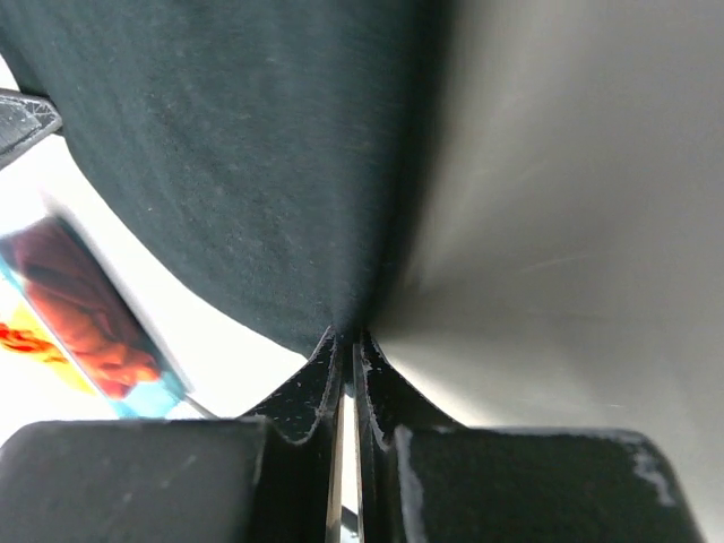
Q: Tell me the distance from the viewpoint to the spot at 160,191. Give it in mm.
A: Roughly 211 mm
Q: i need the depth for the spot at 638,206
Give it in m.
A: Roughly 0.07 m
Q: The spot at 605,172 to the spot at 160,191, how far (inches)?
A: Roughly 8 in
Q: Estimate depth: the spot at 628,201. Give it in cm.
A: Roughly 7 cm
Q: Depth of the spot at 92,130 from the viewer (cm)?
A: Roughly 24 cm
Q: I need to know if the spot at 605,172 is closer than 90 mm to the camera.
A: Yes
